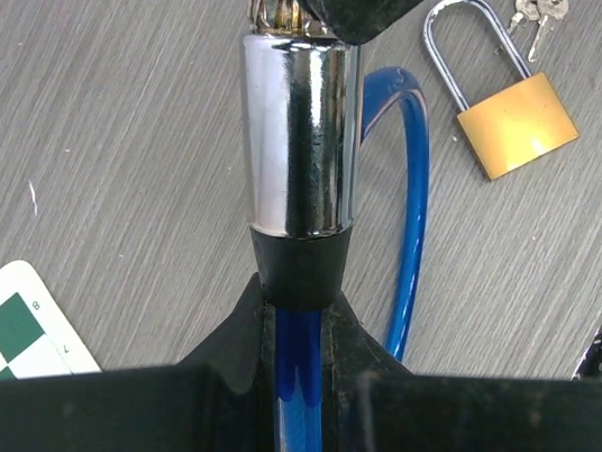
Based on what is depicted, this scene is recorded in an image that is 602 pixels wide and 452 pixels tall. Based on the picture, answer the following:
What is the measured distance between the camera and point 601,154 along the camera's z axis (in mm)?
286

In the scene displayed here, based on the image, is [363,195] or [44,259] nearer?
[363,195]

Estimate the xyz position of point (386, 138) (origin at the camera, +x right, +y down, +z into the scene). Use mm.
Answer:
(55, -55, 309)

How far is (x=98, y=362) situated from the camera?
33.6cm

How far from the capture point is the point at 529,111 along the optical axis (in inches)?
11.02

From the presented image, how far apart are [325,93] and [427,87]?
0.239 meters

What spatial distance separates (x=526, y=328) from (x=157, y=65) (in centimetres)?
29.7

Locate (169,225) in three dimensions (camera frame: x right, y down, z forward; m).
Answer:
(-0.089, 0.000, 0.333)

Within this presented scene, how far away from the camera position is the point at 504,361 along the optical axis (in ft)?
0.951

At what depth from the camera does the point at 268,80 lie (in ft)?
0.292

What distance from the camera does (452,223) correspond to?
300 millimetres

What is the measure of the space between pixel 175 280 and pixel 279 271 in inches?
9.37

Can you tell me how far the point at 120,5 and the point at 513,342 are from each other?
34.7 centimetres

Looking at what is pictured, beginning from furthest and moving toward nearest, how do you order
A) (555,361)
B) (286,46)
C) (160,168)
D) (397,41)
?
(160,168) → (397,41) → (555,361) → (286,46)

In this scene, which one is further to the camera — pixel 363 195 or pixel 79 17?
pixel 79 17

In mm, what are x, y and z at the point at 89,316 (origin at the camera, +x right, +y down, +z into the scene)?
(-147, 63, 339)

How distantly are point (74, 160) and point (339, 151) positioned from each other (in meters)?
0.303

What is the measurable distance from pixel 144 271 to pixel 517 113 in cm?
25.8

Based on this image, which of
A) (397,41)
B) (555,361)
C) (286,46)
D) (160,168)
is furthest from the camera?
(160,168)

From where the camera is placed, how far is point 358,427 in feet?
0.114

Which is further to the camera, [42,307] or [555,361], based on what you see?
[42,307]

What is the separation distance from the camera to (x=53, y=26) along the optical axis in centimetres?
35.6

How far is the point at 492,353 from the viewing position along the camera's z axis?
0.955 feet
